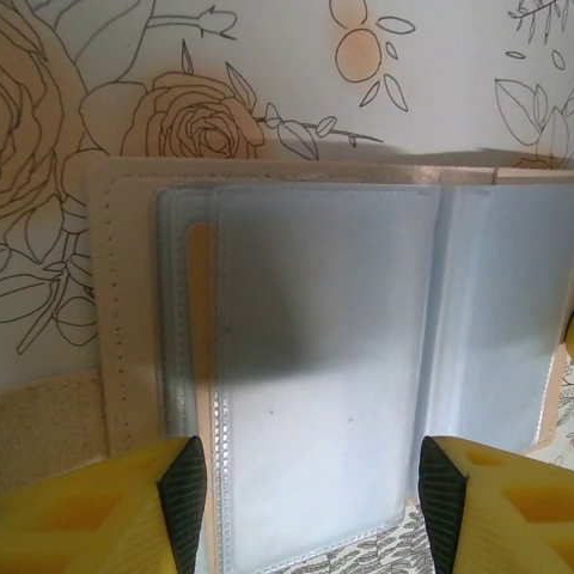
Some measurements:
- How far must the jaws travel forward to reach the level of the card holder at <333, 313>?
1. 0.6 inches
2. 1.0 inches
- 2.
